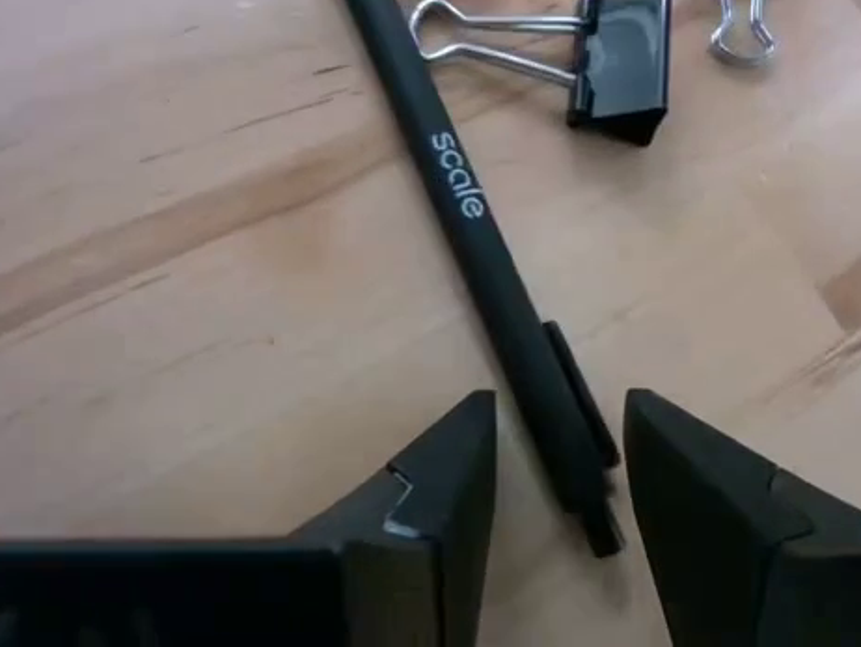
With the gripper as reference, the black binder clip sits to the right.
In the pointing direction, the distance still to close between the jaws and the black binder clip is 4.3 centimeters.
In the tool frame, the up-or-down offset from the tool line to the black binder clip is 5.9 centimeters up.
